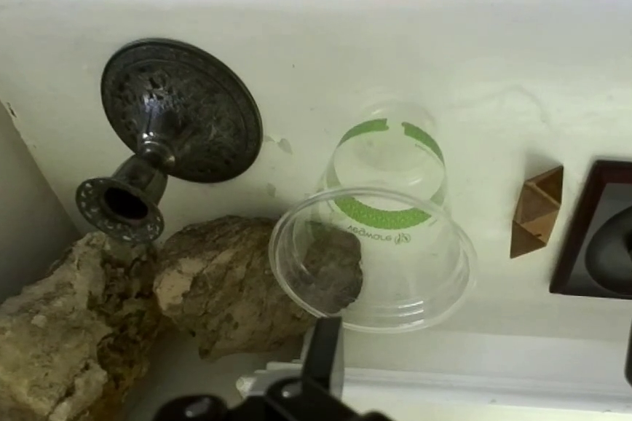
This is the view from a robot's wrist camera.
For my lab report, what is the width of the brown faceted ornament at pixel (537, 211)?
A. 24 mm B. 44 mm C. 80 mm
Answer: A
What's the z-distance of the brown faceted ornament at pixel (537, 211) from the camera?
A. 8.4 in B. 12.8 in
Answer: B
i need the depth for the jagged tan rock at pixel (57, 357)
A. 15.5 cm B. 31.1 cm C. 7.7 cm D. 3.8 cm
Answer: B
